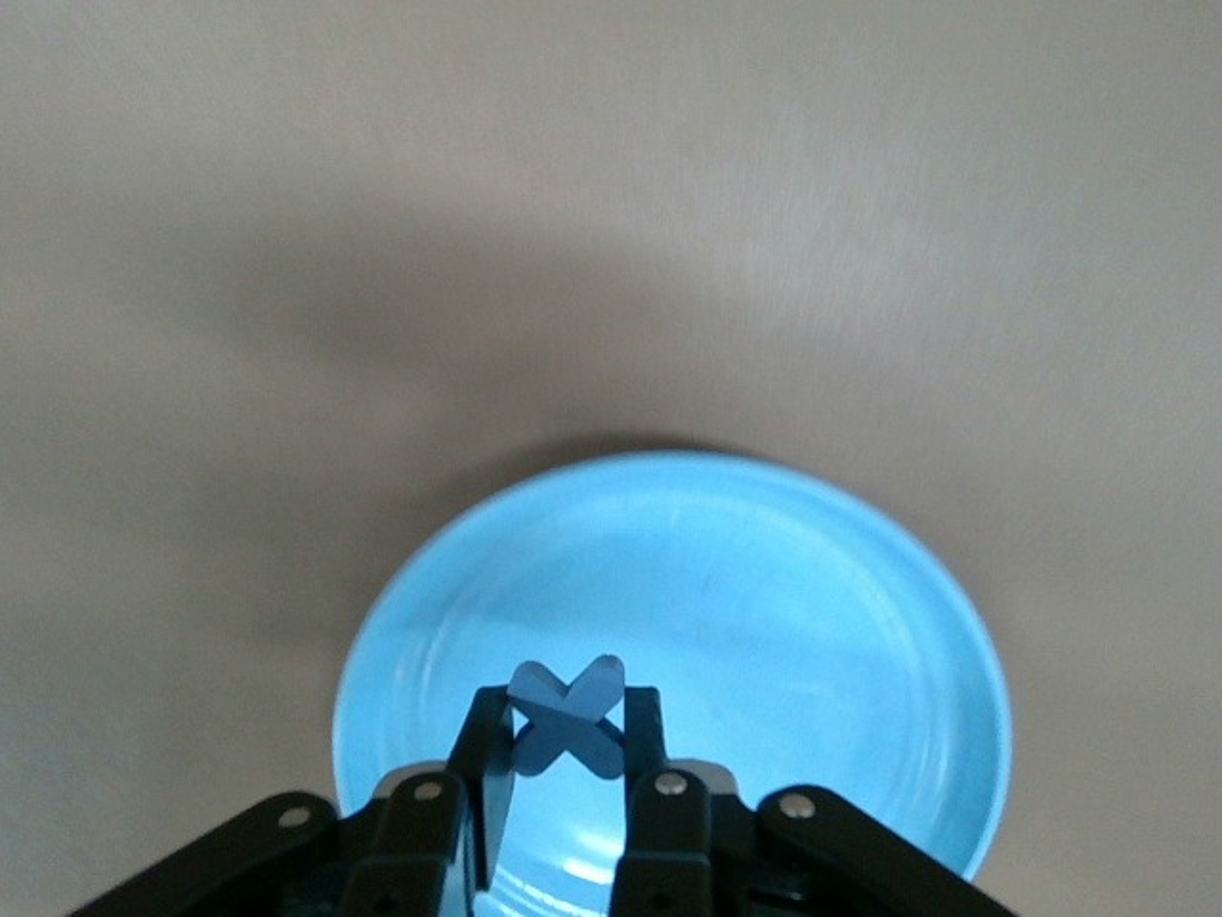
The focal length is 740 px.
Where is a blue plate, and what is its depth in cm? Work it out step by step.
Position in the image: (812, 648)
Edge pixels: (368, 615), (1003, 681)
Apparent size = sqrt((1003 - 368)**2 + (681 - 615)**2) = 638 px
True size ~ 17.6 cm
Depth = focal length * true size / apparent size = 740 * 17.6 / 638 = 20.4 cm
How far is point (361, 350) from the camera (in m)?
0.207
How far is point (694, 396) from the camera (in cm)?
20.8
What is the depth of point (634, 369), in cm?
20.7
